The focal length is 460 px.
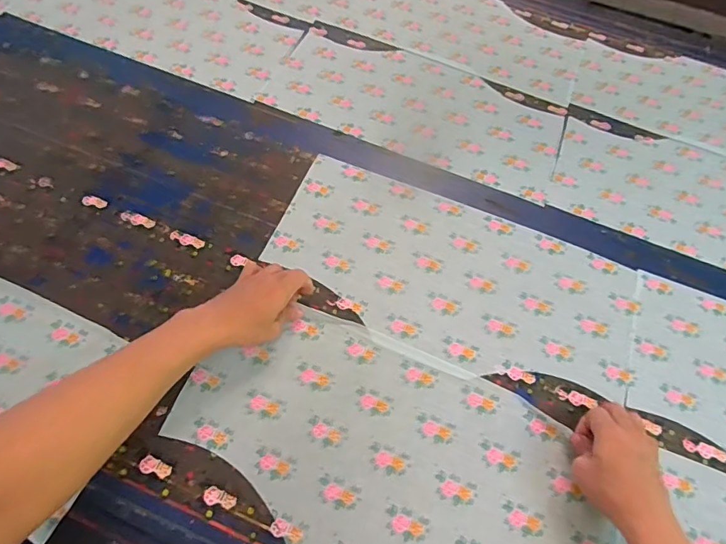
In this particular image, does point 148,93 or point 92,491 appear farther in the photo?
point 148,93

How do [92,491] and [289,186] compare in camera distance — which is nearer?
[92,491]

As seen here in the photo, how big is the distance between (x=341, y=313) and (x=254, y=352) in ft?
0.380

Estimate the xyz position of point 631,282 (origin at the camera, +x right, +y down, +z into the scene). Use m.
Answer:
(0.372, 0.014, 0.637)

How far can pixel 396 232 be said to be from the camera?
2.127 ft

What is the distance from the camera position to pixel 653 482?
1.416 ft

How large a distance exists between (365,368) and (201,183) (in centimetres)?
35.8

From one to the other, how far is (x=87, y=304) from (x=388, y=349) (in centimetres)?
37.3

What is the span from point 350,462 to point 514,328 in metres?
0.263

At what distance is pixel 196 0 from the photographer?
879mm

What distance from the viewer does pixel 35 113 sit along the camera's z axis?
2.308 ft

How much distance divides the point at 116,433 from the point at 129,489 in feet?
0.407

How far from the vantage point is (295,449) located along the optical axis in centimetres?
51.1

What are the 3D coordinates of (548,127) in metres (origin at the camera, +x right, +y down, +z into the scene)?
(0.312, -0.244, 0.769)

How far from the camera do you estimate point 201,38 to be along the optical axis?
0.817 metres

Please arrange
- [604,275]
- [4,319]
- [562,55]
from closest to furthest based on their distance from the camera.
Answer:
1. [4,319]
2. [604,275]
3. [562,55]

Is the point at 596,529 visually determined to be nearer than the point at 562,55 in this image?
Yes

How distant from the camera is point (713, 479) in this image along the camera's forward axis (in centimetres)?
52.1

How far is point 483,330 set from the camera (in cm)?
58.9

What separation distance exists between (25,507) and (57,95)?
0.646 m

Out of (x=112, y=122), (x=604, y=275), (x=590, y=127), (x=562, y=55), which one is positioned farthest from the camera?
(x=562, y=55)

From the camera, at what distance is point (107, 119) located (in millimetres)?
710

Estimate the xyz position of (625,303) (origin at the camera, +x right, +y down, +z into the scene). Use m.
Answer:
(0.354, 0.042, 0.621)
